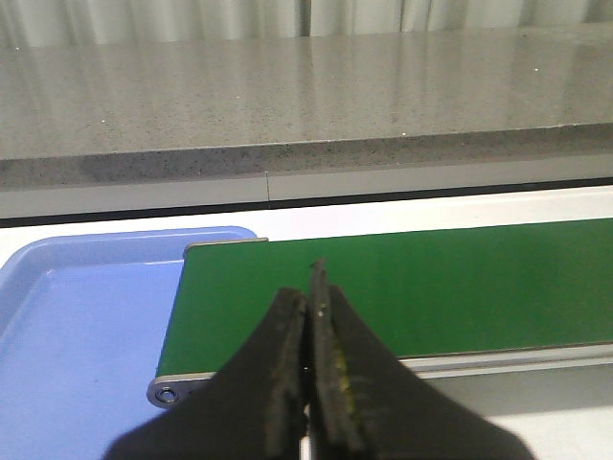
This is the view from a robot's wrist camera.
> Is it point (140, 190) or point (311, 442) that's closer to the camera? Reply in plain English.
Of point (140, 190) and point (311, 442), nearest the camera position is point (311, 442).
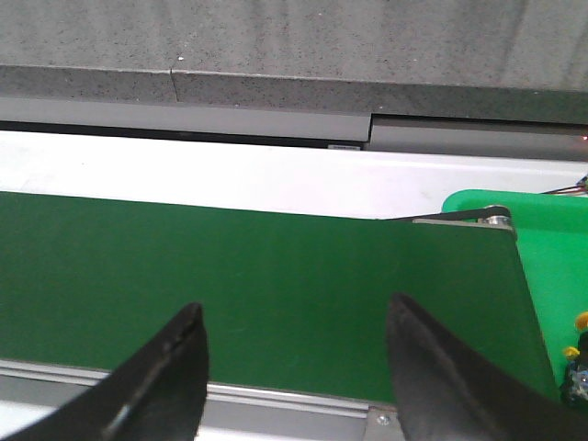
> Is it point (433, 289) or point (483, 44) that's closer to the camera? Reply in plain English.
Of point (433, 289) and point (483, 44), nearest the camera position is point (433, 289).
